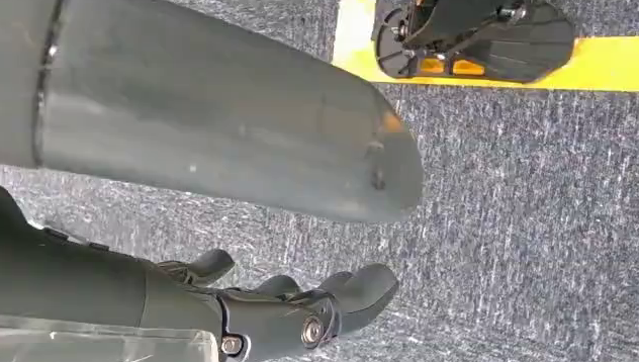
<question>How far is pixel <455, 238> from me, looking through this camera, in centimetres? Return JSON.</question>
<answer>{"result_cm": 59.1}</answer>
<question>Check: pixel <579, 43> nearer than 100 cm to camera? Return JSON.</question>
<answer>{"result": true}</answer>
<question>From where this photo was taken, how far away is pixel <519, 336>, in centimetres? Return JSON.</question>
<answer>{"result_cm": 55.9}</answer>
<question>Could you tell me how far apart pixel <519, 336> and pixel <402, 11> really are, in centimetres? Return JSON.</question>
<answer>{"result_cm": 44.2}</answer>
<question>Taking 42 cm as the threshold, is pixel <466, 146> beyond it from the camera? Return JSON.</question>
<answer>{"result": true}</answer>
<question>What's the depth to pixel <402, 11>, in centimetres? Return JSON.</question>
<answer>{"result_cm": 60.3}</answer>
